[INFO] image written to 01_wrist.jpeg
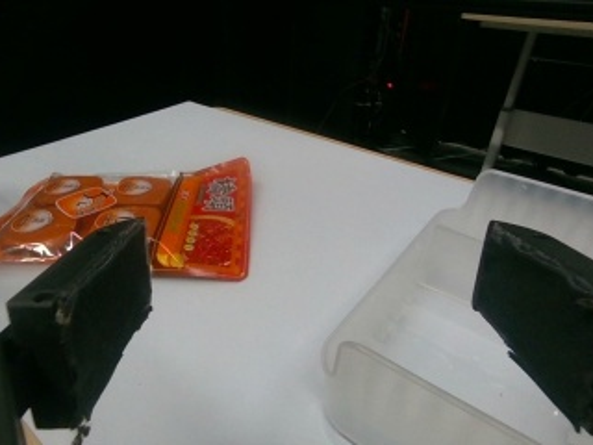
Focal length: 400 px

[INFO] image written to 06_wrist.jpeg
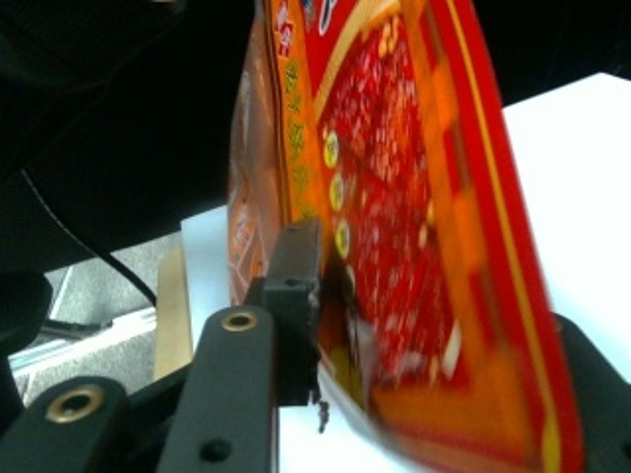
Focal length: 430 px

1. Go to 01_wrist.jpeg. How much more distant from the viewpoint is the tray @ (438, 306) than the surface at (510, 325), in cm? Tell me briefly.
Close to 24.5 cm.
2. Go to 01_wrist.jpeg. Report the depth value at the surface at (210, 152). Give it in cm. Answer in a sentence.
Its depth is about 56.8 cm.
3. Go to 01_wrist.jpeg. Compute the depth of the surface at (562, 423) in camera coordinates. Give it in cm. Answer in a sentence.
Its depth is about 25.3 cm.
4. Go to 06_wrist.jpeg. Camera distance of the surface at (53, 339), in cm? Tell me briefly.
Looks like 123.1 cm.
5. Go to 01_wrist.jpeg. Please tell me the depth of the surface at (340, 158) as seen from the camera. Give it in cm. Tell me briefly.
Estimated at 57.1 cm.
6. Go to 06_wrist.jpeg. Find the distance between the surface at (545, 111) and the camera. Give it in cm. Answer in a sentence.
It's about 44.6 cm away.
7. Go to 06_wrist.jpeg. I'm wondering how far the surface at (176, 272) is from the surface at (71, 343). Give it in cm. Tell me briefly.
About 107.1 cm, straight-line.
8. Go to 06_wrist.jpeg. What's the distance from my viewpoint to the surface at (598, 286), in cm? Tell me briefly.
26.1 cm or so.
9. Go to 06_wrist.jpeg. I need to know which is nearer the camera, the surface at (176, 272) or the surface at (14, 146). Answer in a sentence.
The nearer one is the surface at (14, 146).
